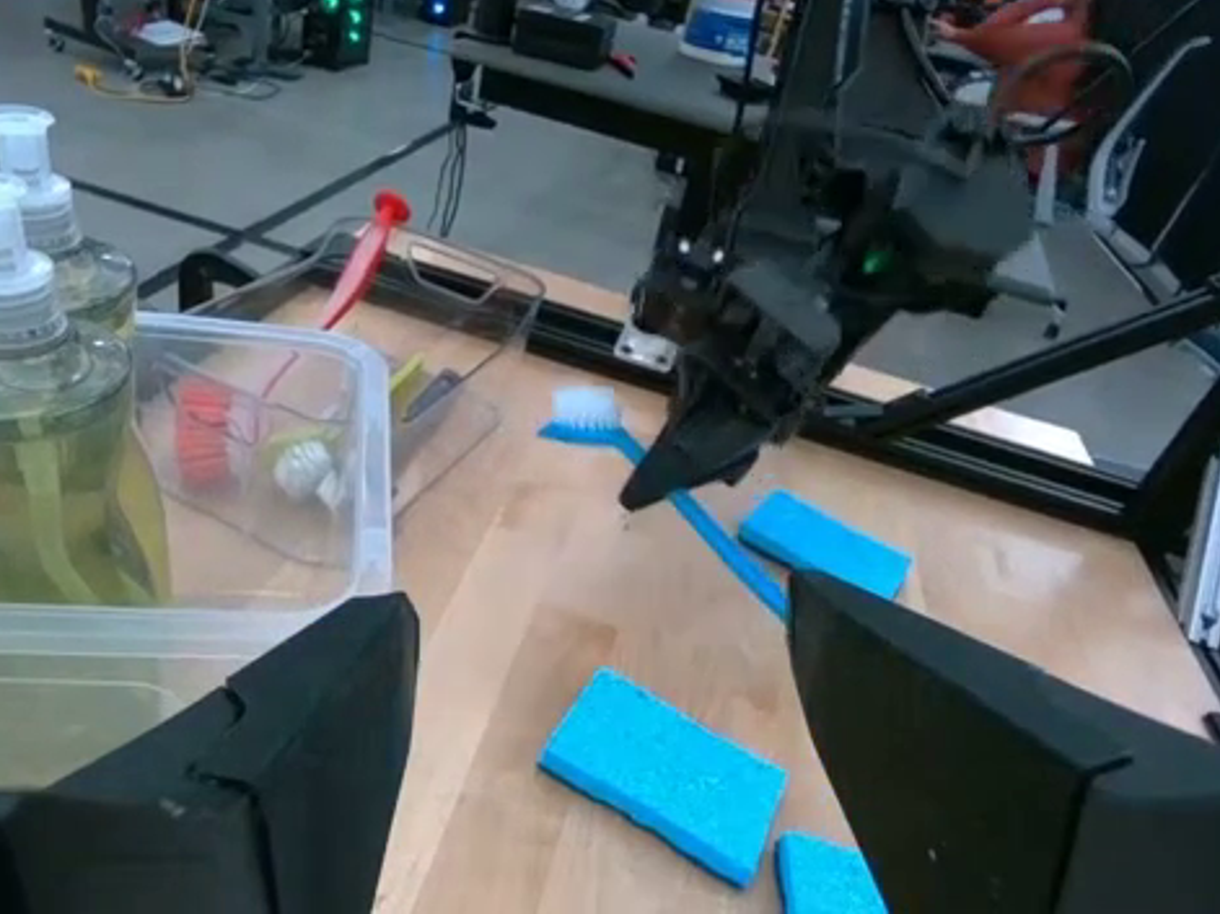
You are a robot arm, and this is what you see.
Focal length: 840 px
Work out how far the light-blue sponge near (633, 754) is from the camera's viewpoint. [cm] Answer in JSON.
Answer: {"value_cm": 38.9}
